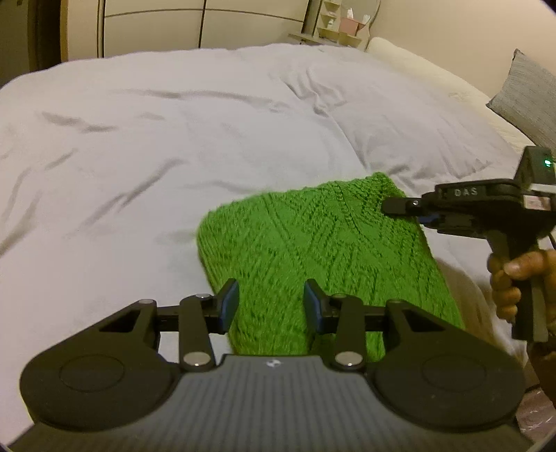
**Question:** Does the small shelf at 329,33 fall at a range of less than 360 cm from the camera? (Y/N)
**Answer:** Y

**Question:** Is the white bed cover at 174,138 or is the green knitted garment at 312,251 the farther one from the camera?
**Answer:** the white bed cover

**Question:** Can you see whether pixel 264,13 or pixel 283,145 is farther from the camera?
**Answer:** pixel 264,13

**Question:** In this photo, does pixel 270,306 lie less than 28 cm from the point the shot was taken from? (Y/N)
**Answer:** Y

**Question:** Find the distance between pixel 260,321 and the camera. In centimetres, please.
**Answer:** about 17.0 cm

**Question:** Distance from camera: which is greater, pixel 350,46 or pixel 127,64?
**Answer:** pixel 350,46

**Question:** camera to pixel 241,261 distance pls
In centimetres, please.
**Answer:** about 20.0 cm

